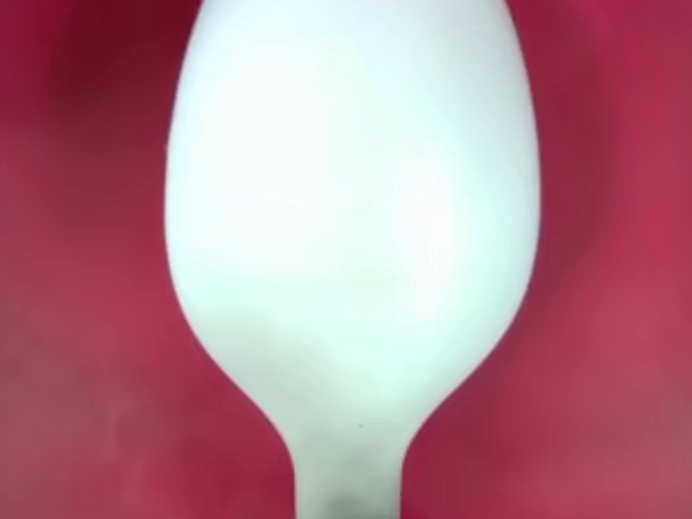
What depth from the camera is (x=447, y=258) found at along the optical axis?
0.270 feet

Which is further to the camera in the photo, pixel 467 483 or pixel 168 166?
pixel 467 483

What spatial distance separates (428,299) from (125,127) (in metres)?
0.04

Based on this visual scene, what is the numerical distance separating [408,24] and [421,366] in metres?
0.04

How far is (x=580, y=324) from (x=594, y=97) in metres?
0.03

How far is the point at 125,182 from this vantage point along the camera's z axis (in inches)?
3.83

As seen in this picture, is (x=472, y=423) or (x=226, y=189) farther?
(x=472, y=423)

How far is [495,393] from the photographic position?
10.8cm

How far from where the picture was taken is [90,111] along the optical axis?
0.09 m

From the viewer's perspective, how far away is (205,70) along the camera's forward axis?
3.27 inches

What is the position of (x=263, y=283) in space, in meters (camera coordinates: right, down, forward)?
(-0.009, 0.003, 0.082)

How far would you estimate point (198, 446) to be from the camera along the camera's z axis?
112mm

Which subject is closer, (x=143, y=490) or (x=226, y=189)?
(x=226, y=189)

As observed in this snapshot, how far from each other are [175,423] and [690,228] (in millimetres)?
77

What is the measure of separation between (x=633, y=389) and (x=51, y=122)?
8.7cm

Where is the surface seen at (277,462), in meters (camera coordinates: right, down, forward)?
(-0.011, 0.031, 0.113)

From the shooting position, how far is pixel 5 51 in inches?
3.61

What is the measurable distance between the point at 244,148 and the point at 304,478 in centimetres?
4.0

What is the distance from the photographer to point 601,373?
10.6 centimetres

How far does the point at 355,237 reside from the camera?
0.08 meters

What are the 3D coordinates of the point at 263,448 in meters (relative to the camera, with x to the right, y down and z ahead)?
(-0.013, 0.029, 0.112)
